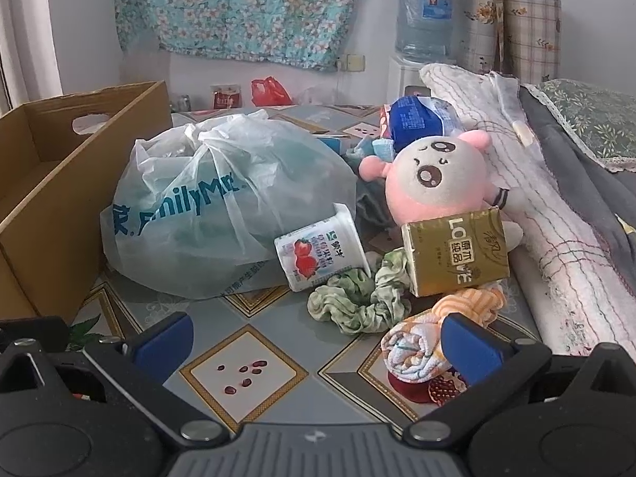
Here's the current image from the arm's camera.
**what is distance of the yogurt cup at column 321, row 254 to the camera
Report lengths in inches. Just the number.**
12.6

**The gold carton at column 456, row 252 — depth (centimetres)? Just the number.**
28.7

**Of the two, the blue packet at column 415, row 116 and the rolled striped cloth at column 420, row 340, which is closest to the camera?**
rolled striped cloth

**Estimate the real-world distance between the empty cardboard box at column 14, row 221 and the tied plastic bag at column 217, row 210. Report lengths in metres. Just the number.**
0.175

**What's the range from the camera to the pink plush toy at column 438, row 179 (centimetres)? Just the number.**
31.6

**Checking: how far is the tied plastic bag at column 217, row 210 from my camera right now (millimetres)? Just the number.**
331

